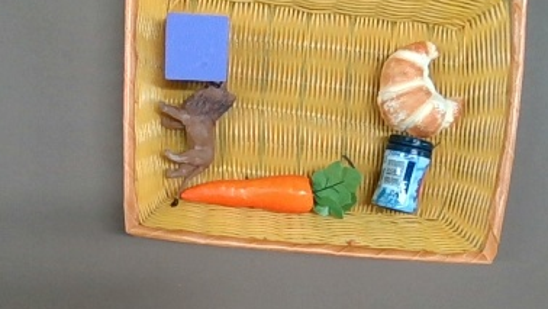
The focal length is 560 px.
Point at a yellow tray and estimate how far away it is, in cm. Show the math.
Position in the image: (316, 21)
Opposite edges: (125, 87), (516, 121)
Span in the image = √((516 − 125)² + (121 − 87)²) = 392 px
Actual span ≈ 39.6 cm
Distance = focal length × actual span / span in the image = 560 × 39.6 / 392 = 56.6 cm
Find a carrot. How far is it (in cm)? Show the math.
Position in the image: (326, 195)
Opposite edges: (186, 189), (355, 189)
Span in the image = 355 − 186 = 169 px
Actual span ≈ 18.1 cm
Distance = focal length × actual span / span in the image = 560 × 18.1 / 169 = 60.0 cm
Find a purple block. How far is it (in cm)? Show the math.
Position in the image: (194, 36)
Opposite edges: (195, 81), (198, 14)
Span in the image = √((198 − 195)² + (81 − 14)²) = 67 px
Actual span ≈ 6.2 cm
Distance = focal length × actual span / span in the image = 560 × 6.2 / 67 = 51.8 cm
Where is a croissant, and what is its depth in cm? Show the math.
Position in the image: (411, 102)
Opposite edges: (396, 51), (431, 136)
Span in the image = √((431 − 396)² + (136 − 51)²) = 92 px
Actual span ≈ 9.5 cm
Distance = focal length × actual span / span in the image = 560 × 9.5 / 92 = 57.8 cm
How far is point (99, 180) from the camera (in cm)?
62.1
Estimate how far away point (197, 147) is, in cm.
59.2
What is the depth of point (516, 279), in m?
0.662
